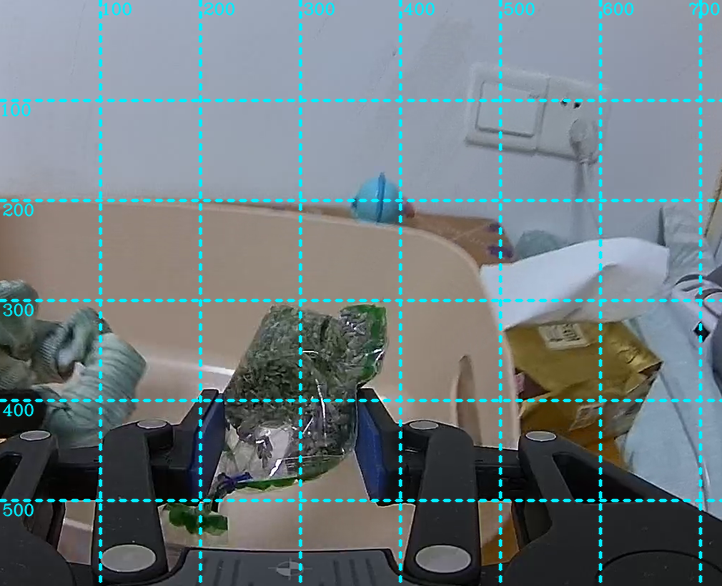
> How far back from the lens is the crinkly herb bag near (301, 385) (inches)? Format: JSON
{"result_in": 5.3}
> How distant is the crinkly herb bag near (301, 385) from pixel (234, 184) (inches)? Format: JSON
{"result_in": 19.0}
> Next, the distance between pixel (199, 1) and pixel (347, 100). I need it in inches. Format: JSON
{"result_in": 7.3}
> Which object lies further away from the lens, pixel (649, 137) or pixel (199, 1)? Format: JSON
{"result": "pixel (649, 137)"}
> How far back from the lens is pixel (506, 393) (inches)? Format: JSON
{"result_in": 7.5}
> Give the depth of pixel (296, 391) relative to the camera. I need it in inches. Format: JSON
{"result_in": 5.2}
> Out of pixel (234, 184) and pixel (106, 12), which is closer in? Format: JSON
{"result": "pixel (106, 12)"}
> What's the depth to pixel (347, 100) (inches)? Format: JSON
{"result_in": 21.1}
